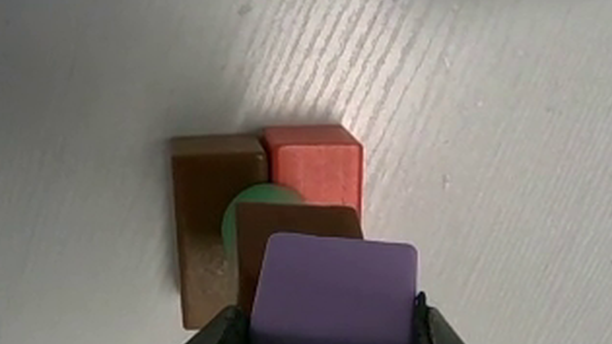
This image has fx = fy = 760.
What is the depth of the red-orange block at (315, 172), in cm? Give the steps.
Physical span ≈ 3.0 cm
Endpoints: (271, 172), (362, 172)
Span in pixels = 362 - 271 = 91 px
Depth = focal length · physical span / span in pixels = 760 · 3.0 / 91 = 25.1 cm
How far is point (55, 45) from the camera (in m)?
0.243
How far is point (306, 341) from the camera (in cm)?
13.6
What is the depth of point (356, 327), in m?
0.137
